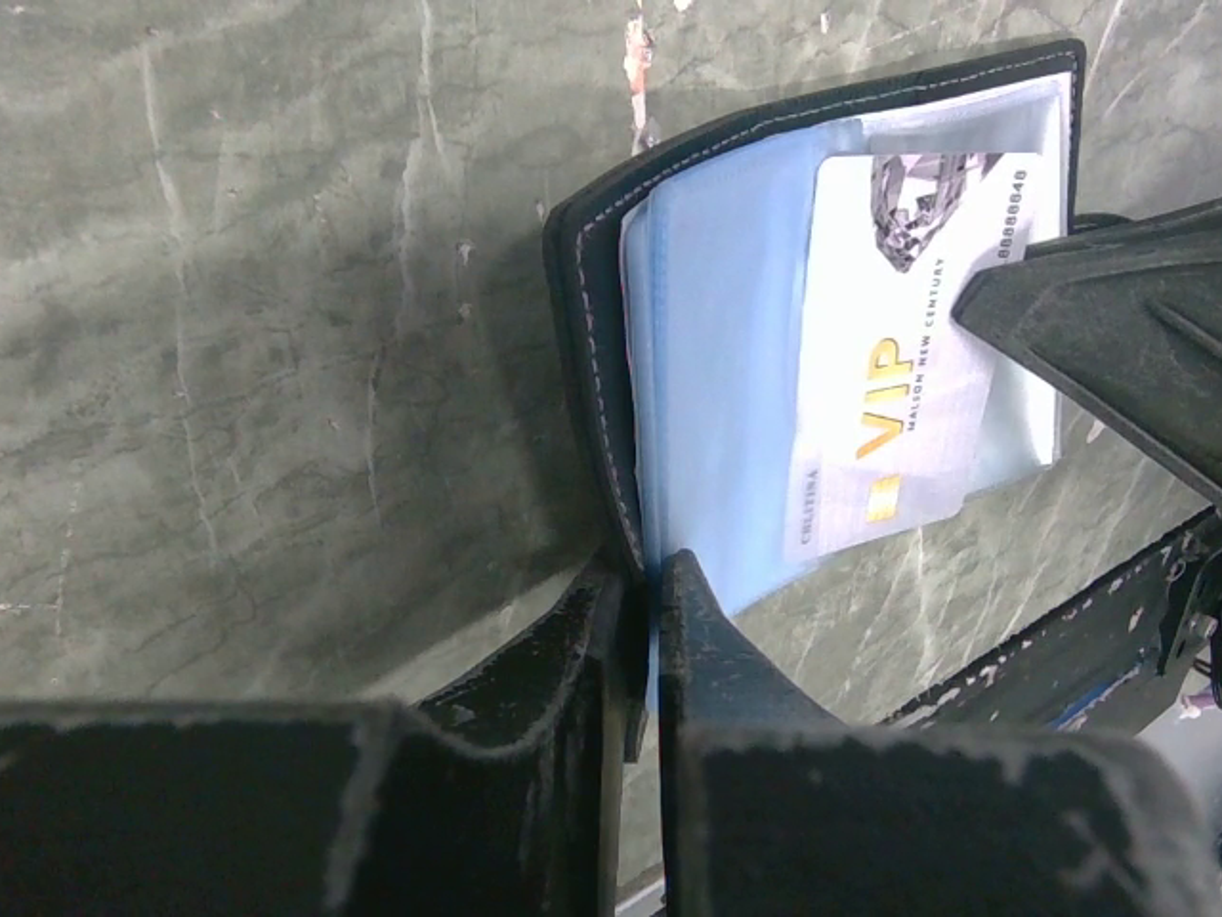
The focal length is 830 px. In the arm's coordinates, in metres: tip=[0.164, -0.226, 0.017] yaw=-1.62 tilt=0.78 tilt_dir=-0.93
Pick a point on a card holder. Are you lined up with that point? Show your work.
Card holder: at (835, 123)
Spot straight below the gripper: (610, 531)
Gap right in the image ≈ 0.044 m
Gap up in the image ≈ 0.073 m
Image right, in the arm's axes = (cos(yaw), sin(yaw)) = (cos(-1.62), sin(-1.62)) = (-0.049, -0.999)
Image up, in the arm's axes = (-sin(yaw), cos(yaw)) = (0.999, -0.049)
Move = gap right × image right + gap up × image up = 0.044 × (-0.049, -0.999) + 0.073 × (0.999, -0.049) = (0.071, -0.048) m
Target = tip + move = (0.164, -0.226) + (0.071, -0.048) = (0.235, -0.274) m
Length of the move = √(0.071² + (-0.048)²) = 0.086 m
Lined up (within 0.02 m)? 0.086 ≥ 0.02, so no
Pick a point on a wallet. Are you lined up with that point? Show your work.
Wallet: at (676, 243)
Spot straight below the gripper: (610, 531)
Gap right in the image ≈ 0.000 m
Gap up in the image ≈ 0.057 m
Image right, in the arm's axes = (cos(yaw), sin(yaw)) = (cos(-1.62), sin(-1.62)) = (-0.049, -0.999)
Image up, in the arm's axes = (-sin(yaw), cos(yaw)) = (0.999, -0.049)
Move = gap right × image right + gap up × image up = 0.000 × (-0.049, -0.999) + 0.057 × (0.999, -0.049) = (0.057, -0.003) m
Target = tip + move = (0.164, -0.226) + (0.057, -0.003) = (0.221, -0.229) m
Length of the move = √(0.057² + (-0.003)²) = 0.057 m
Lined up (within 0.02 m)? 0.057 ≥ 0.02, so no
